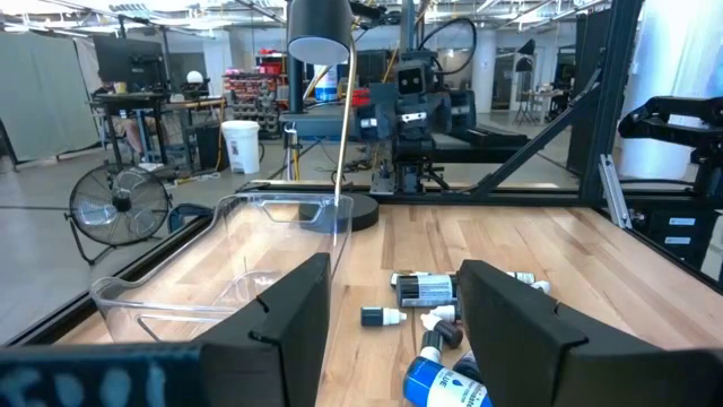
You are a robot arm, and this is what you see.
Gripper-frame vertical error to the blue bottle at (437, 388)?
15 cm down.
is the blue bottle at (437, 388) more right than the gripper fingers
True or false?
True.
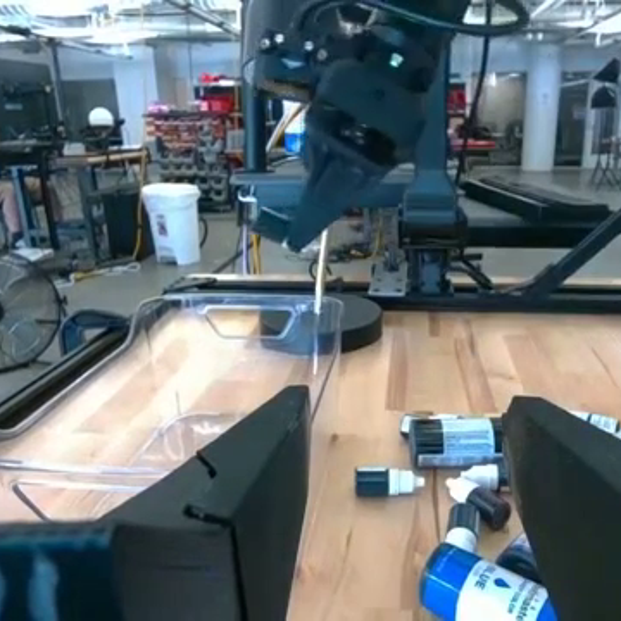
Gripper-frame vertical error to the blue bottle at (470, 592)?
15 cm down.
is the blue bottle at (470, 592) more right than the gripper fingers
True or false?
True.
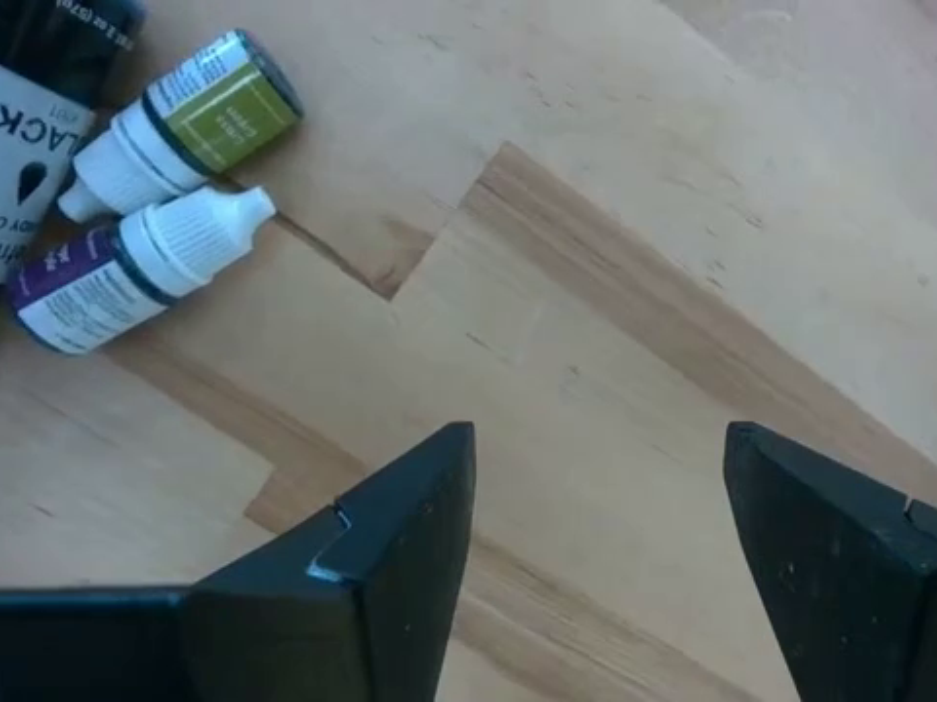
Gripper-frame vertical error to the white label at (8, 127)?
5 cm up.
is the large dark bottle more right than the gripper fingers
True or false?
False.
